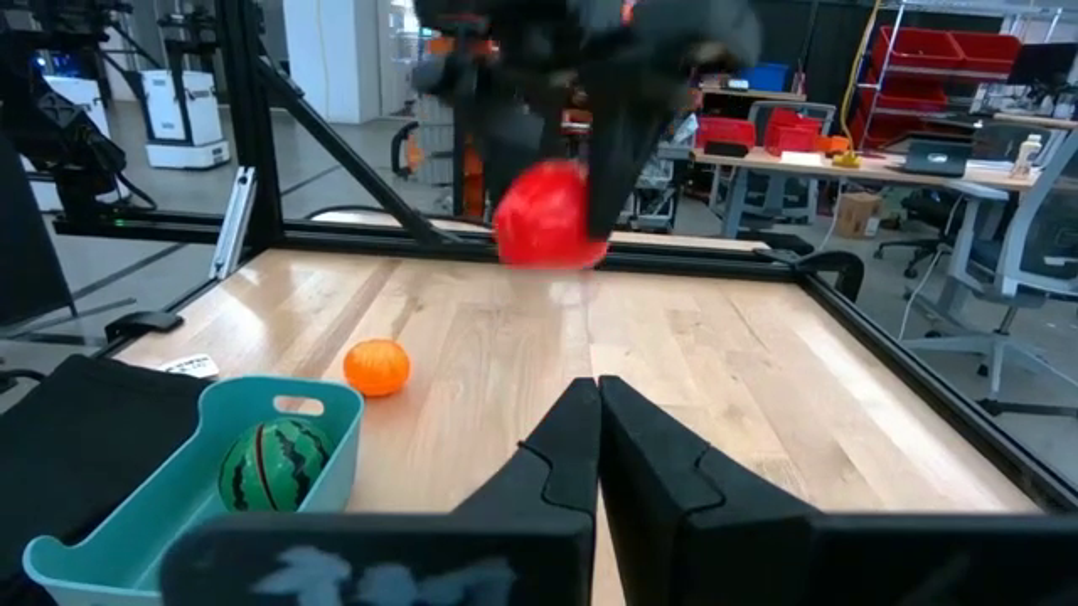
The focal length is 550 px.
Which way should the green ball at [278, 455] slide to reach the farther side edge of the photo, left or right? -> right
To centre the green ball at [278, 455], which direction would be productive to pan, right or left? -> left
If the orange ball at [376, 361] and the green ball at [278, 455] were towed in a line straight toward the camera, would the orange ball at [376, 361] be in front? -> no
